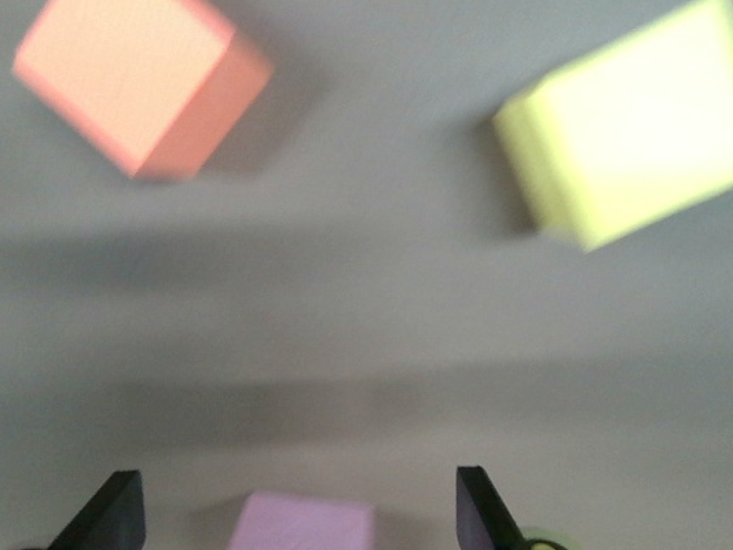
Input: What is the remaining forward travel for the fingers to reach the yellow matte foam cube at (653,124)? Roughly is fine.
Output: 2 cm
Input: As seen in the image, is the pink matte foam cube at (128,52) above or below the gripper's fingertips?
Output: Above
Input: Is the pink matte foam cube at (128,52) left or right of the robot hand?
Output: Left
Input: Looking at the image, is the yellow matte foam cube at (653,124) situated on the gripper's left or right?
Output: Right
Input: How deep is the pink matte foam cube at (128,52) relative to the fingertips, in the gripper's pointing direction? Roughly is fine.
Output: 3 cm
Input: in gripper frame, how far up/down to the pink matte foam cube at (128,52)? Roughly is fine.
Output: 13 cm up
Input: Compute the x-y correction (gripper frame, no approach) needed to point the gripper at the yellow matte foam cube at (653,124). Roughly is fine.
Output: 11 cm right, 11 cm up
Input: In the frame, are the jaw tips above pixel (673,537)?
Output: Yes
